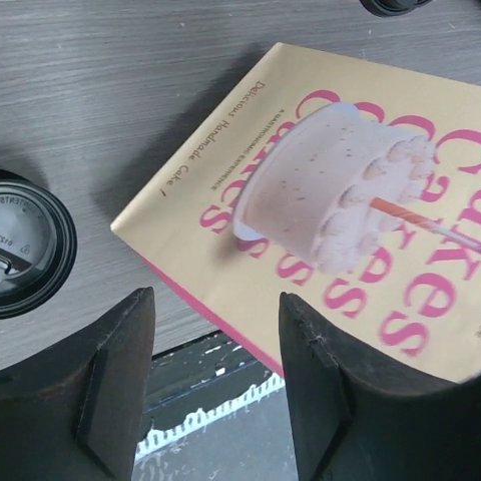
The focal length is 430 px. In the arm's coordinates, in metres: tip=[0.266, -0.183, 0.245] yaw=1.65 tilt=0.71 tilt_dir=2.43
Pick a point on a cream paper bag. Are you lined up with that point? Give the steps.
Cream paper bag: pixel (389, 190)
Going straight down, the gripper lands at: (60, 167)
Offset right in the image: about 0.142 m
Offset up in the image: about 0.007 m (measured parallel to the ground, though from here the point appears below the landing spot)
Image right, in the arm's axes = (cos(yaw), sin(yaw)) = (cos(1.65), sin(1.65)) = (-0.079, 0.997)
Image up, in the arm's axes = (-sin(yaw), cos(yaw)) = (-0.997, -0.079)
Move = offset right * image right + offset up * image up = 0.142 * (-0.079, 0.997) + 0.007 * (-0.997, -0.079) = (-0.018, 0.141) m
Goal = tip + move = (0.266, -0.183) + (-0.018, 0.141) = (0.248, -0.042) m
Distance to move = sqrt((-0.018)^2 + 0.141^2) = 0.142 m
Lined up (within 0.02 m)? 0.142 >= 0.02, so no
